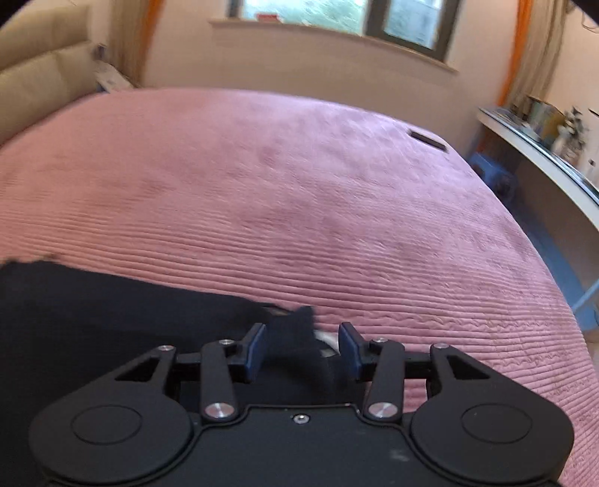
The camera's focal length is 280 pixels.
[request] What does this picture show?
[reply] It shows a black gripper in front of a dark piece of clothing on a pink-covered bed in a room with a window.
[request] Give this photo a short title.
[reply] Dark garment on a pink bed
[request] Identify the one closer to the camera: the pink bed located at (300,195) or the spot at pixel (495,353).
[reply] I'd say the spot at pixel (495,353).
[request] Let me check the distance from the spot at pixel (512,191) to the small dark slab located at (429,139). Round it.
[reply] Roughly 1.07 m.
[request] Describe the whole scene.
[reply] A bed with a ribbed pink cover fills most of the view, with a dark garment lying on it close to the black gripper and a small dark flat object near the far right edge. A window is set in the wall behind, with curtains in the far corners. A padded beige headboard is on the left, and a pale-topped table or counter holding various items is on the right.
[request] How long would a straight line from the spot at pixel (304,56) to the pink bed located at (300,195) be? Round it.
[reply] It's about 1.55 m.
